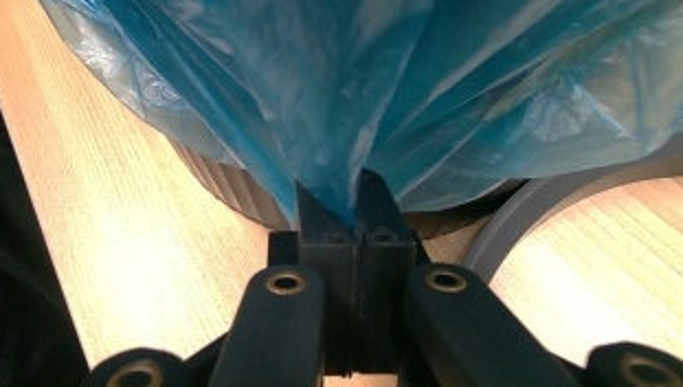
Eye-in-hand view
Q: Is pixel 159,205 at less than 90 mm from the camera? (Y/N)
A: N.
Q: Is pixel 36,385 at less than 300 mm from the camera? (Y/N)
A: Y.
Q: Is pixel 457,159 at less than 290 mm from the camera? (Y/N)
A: Y.
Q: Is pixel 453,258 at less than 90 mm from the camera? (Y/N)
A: N.
